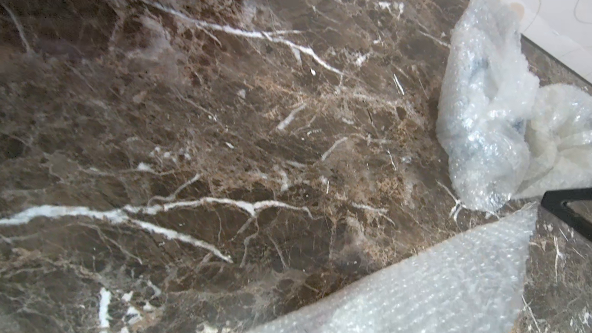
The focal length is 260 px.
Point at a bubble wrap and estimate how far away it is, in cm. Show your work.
Pixel: (489, 89)
Opposite edges: (440, 96), (532, 108)
Size in the image = √((532 - 440)² + (108 - 96)²) = 93 px
True size ≈ 10.8 cm
Distance from the camera = focal length × true size / size in the image = 260 × 10.8 / 93 = 30.2 cm
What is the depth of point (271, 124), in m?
0.259
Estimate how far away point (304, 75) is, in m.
0.280
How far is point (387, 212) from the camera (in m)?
0.303
